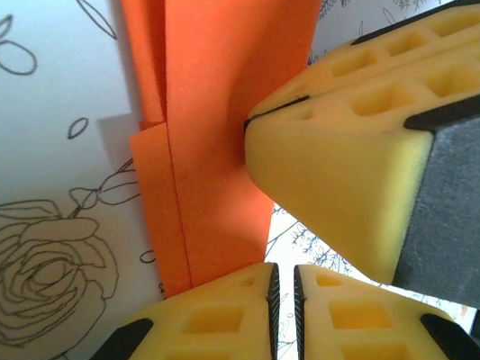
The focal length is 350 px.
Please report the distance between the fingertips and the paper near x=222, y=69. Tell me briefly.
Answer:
The separation between the fingertips and the paper near x=222, y=69 measures 5.7 centimeters.
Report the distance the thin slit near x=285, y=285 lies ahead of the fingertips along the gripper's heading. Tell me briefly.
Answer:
To be level with the thin slit near x=285, y=285, the gripper must still advance 1.0 centimeters.
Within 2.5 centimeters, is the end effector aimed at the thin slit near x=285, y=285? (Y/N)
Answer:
Y.
